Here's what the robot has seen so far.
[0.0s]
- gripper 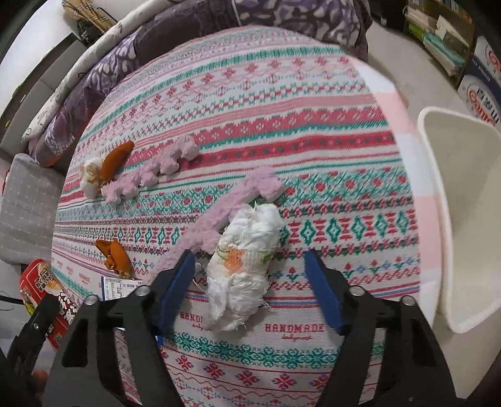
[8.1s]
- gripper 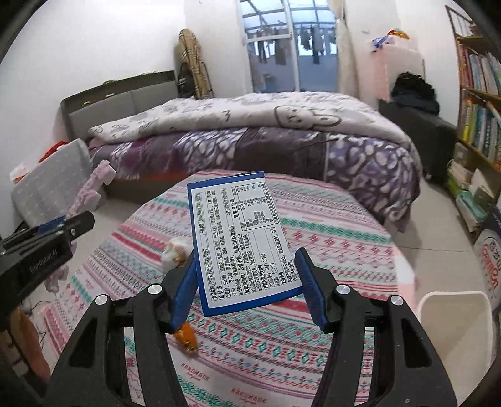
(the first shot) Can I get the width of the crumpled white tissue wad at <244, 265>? about 0.036 meters
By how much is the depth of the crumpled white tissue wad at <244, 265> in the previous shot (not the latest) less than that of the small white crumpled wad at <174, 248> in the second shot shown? 0.185 meters
